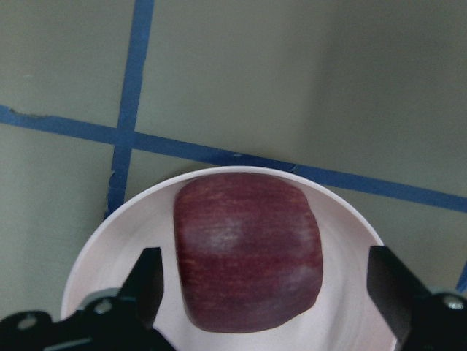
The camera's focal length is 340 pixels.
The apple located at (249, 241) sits 29 millimeters from the gripper's fingertips.
